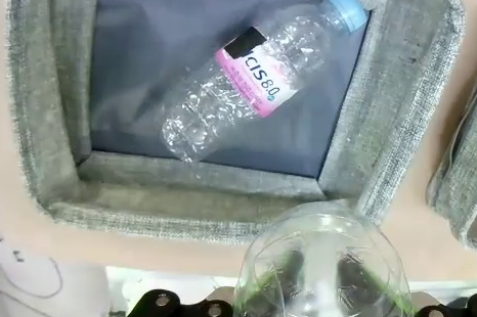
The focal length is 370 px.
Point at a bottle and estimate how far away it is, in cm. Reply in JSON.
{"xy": [261, 69], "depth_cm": 26.7}
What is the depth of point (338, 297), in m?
0.116
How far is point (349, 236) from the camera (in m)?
0.134
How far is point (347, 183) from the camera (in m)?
0.357
